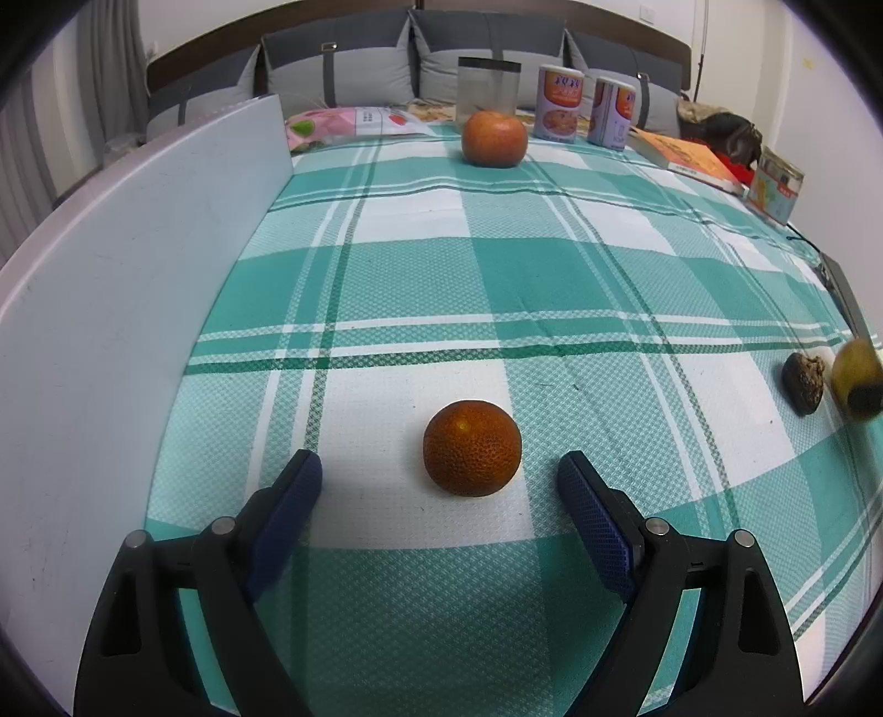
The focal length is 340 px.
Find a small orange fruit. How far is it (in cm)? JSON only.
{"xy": [472, 448], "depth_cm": 9.6}
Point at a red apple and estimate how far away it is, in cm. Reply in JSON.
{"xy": [494, 138], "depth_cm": 26.8}
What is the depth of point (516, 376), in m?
0.140
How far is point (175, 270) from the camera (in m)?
0.133
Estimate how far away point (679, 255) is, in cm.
20.9
